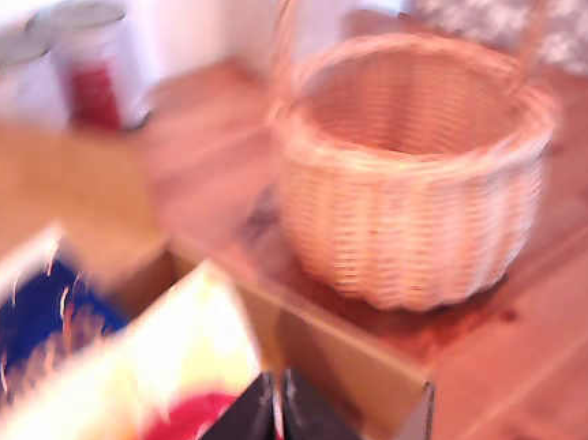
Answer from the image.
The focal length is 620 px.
- What is the direct line distance between the blue bag near 17,352 and point 175,348?
A: 0.101 meters
B: 0.218 meters
C: 0.046 meters
D: 0.473 meters
- A: 0.101 meters
- At what distance from the camera does the blue bag near 17,352 appear?
A: 0.314 meters
B: 0.205 meters
- A: 0.314 meters
- Quick sanity check: point 186,334 more than 0.66 meters out from the camera?
A: No
B: Yes
- A: No
- Guess how far point 409,121 is from the lens.
A: 0.830 meters
B: 0.553 meters
- B: 0.553 meters
